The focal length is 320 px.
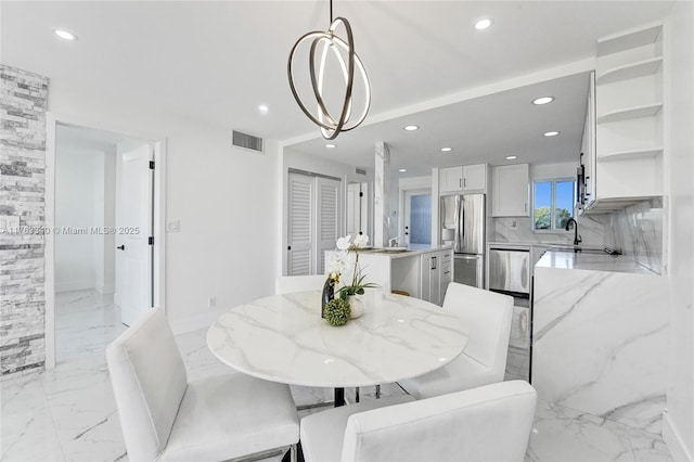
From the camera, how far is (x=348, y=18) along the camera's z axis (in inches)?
69.9

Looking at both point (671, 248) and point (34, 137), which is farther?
point (34, 137)

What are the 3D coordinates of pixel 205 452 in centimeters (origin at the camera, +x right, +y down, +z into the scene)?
(-47, 74, 106)

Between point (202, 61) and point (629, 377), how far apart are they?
3348mm

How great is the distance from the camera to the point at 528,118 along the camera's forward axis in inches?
121

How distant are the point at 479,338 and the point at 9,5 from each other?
3061 millimetres

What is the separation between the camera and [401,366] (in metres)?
1.05

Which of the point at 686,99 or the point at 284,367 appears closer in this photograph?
the point at 284,367

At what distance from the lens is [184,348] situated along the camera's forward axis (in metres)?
2.95

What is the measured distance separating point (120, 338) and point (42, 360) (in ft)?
7.41

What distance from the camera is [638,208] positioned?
2.48 m

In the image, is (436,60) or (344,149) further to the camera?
(344,149)

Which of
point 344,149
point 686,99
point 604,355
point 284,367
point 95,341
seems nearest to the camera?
point 284,367

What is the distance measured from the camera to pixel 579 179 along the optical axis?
3430 mm

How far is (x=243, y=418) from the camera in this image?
117 centimetres

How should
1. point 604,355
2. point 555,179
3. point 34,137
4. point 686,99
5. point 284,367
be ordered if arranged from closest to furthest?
point 284,367
point 686,99
point 604,355
point 34,137
point 555,179

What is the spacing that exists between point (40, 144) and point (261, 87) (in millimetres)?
1738

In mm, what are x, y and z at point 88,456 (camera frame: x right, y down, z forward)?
(-1289, 1122, 1573)

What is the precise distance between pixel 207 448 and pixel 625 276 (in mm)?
2250

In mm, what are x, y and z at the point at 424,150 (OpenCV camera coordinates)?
(1078, -1123, 4387)

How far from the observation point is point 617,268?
6.63 ft

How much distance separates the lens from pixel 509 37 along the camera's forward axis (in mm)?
1901

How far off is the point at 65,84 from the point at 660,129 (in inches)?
164
